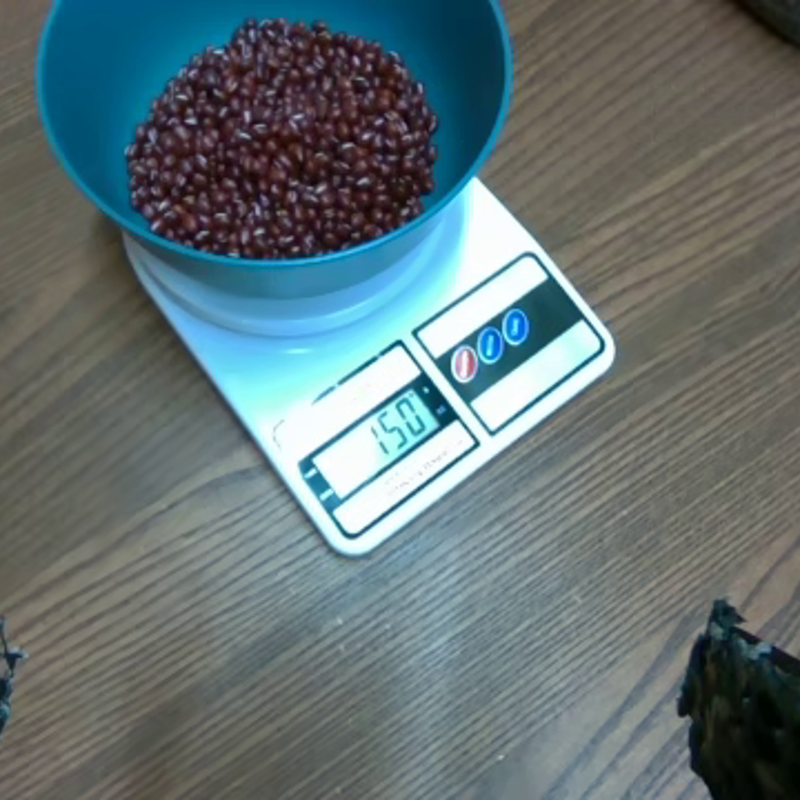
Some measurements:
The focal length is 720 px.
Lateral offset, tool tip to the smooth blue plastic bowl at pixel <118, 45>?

Left by 3.7 in.

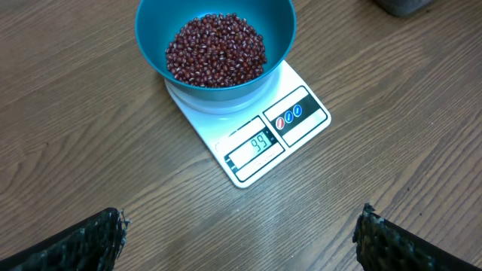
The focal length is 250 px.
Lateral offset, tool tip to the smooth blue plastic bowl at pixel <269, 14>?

Right by 1.3 in.

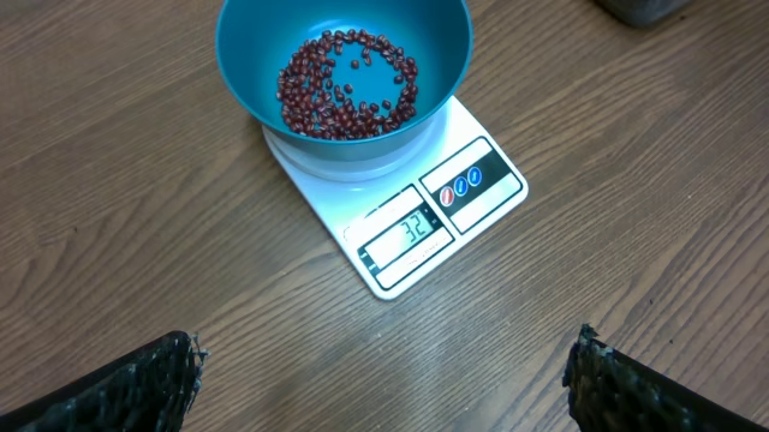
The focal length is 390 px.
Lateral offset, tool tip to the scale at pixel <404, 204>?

Right by 0.6 in.

